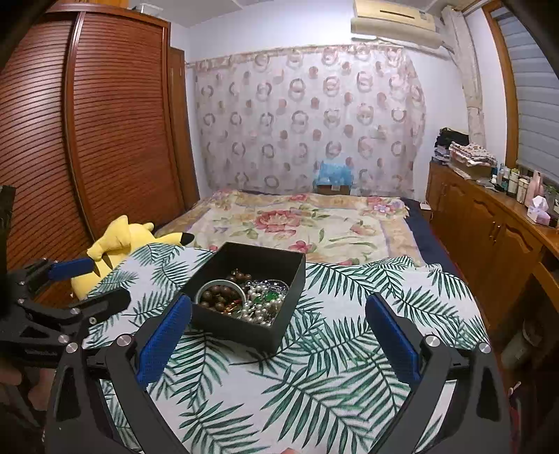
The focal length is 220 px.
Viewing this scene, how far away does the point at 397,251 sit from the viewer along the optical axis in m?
0.833

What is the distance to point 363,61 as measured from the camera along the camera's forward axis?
4.480 ft

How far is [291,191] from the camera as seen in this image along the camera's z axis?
218.7 cm

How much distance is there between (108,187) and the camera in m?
0.782

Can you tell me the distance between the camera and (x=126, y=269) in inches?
14.69

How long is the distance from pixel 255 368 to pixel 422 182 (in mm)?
2250

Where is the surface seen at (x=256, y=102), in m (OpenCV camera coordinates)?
(-0.211, -1.293, 1.804)

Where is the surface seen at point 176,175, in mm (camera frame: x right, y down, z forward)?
(-688, -405, 1294)

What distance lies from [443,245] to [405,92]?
4.661 ft

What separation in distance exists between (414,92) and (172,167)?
2.139 metres

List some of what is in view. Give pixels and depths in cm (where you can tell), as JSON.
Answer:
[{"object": "wooden wardrobe", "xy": [87, 140]}, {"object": "jewelry", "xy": [245, 297], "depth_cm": 28.0}]

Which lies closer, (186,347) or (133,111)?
(186,347)

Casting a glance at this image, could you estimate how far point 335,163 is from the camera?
76.63 inches

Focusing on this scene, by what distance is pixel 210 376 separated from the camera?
0.194m

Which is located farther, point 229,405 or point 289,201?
point 289,201

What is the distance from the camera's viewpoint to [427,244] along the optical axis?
2.808 ft

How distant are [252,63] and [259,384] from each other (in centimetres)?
233.1

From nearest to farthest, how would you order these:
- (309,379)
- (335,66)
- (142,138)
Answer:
(309,379)
(142,138)
(335,66)
